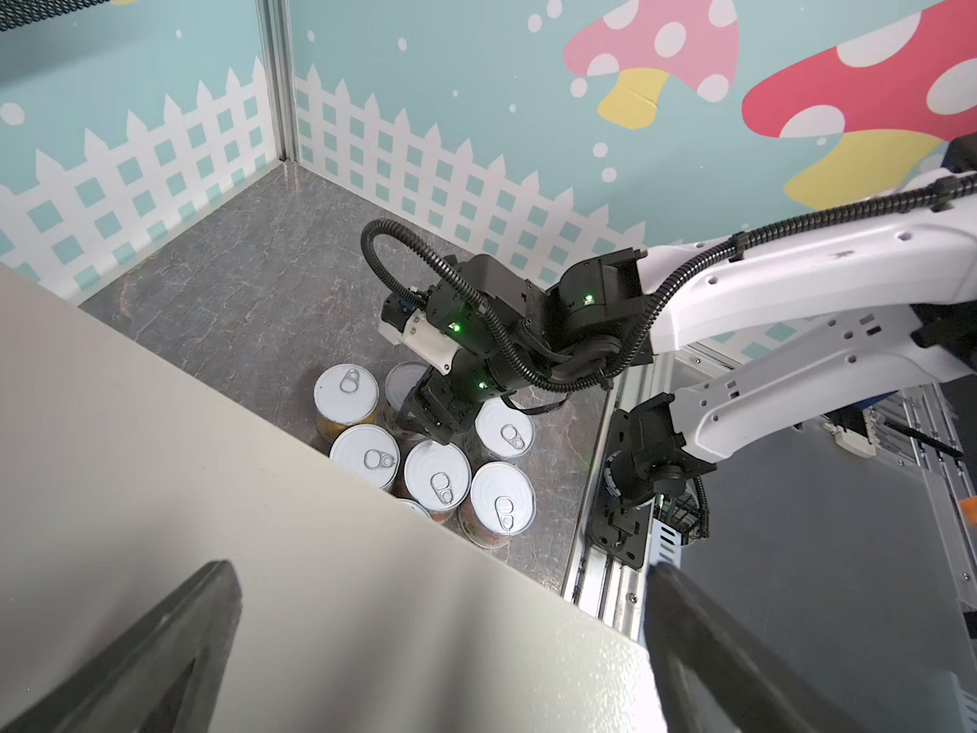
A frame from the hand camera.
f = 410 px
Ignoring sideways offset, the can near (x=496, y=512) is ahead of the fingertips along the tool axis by 262 mm.
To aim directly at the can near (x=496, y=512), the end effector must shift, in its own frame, down.
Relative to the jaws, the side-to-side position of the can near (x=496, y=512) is 69 mm right.
